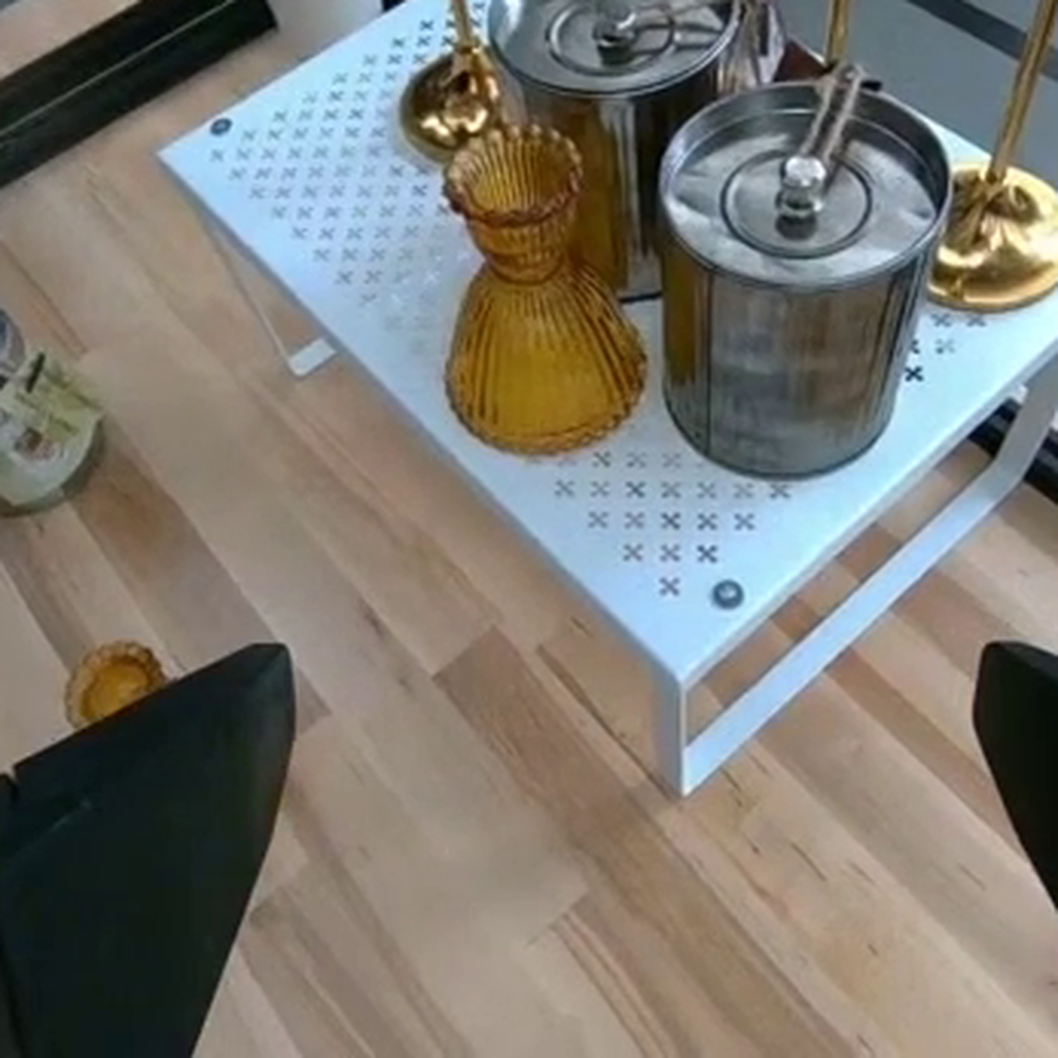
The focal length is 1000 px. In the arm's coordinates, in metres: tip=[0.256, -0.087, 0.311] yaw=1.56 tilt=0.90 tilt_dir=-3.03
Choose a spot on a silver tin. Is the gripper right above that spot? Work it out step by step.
Silver tin: at (791, 291)
Spot straight below the gripper: (714, 979)
Gap right in the picture ~ 0.034 m
Gap up in the picture ~ 0.129 m
Picture right, in the arm's axes = (cos(yaw), sin(yaw)) = (cos(1.56), sin(1.56)) = (0.011, 1.000)
Picture up, in the arm's axes = (-sin(yaw), cos(yaw)) = (-1.000, 0.011)
Move = gap right * picture right + gap up * picture up = 0.034 * (0.011, 1.000) + 0.129 * (-1.000, 0.011) = (-0.129, 0.035) m
Target = tip + move = (0.256, -0.087) + (-0.129, 0.035) = (0.127, -0.052) m
Distance to move = sqrt((-0.129)**2 + 0.035**2) = 0.134 m
Lined up (within 0.02 m)? 0.134 >= 0.02, so no
